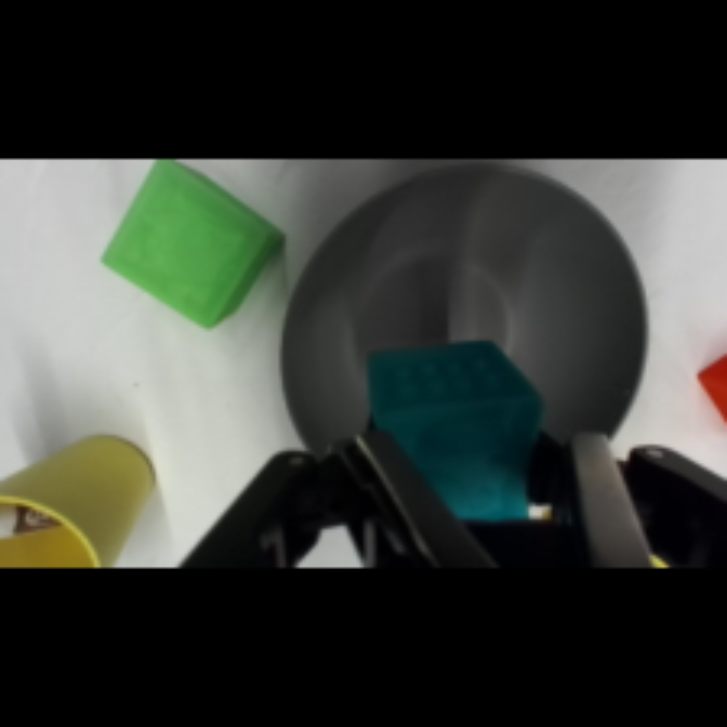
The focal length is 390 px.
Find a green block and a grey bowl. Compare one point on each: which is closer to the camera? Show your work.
Green block: pixel (186, 241), depth ≈ 17.1 cm
Grey bowl: pixel (511, 258), depth ≈ 22.7 cm
Depths: 17.1 < 22.7
Answer: green block
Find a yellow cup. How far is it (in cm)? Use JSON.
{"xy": [95, 491], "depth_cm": 20.5}
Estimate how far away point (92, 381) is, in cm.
24.4
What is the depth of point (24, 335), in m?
0.233
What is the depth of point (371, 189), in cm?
22.2
